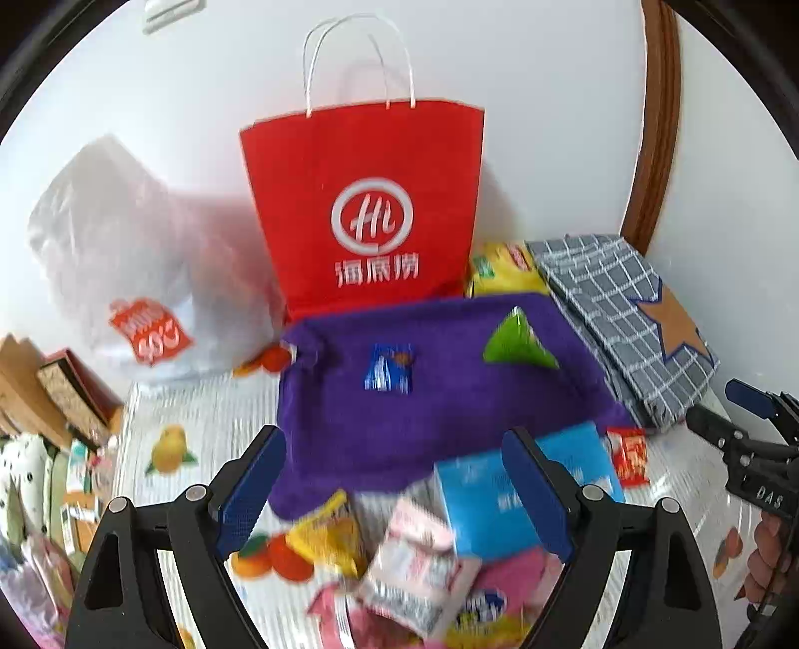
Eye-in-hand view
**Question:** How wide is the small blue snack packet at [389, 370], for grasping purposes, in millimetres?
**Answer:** Approximately 44 millimetres

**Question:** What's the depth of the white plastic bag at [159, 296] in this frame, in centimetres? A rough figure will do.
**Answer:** Approximately 23 centimetres

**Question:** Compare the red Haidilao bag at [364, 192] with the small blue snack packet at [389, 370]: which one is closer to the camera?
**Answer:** The red Haidilao bag

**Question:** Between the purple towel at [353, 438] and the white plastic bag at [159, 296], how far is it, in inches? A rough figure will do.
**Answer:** Approximately 10 inches

